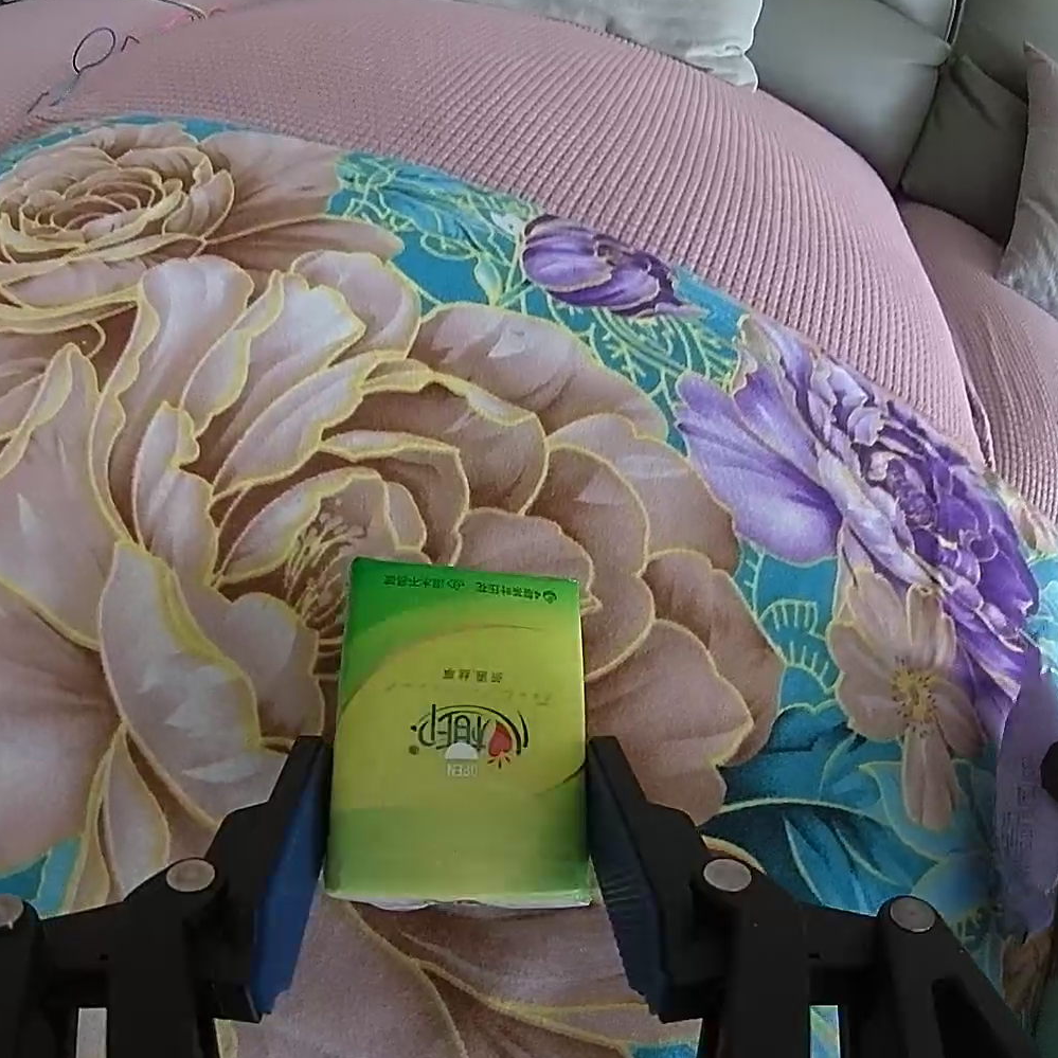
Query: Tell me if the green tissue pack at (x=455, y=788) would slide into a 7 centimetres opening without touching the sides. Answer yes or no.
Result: yes
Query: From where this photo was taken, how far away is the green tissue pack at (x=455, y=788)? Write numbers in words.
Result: ten centimetres
